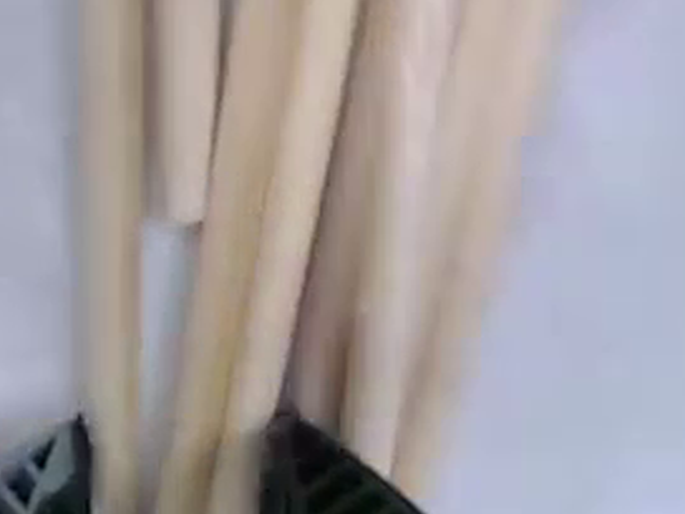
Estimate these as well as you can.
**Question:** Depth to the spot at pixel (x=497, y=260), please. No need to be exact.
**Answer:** 12 centimetres

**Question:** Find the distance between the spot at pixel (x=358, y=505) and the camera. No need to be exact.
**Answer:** 11 centimetres

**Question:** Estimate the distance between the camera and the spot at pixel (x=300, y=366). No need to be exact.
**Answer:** 13 centimetres

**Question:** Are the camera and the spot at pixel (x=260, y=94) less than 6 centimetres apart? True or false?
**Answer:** false

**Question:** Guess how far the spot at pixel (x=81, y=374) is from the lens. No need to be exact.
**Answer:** 12 centimetres

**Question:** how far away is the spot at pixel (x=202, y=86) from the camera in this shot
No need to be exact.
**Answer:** 11 centimetres

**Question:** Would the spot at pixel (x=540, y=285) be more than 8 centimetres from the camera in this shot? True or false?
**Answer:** true

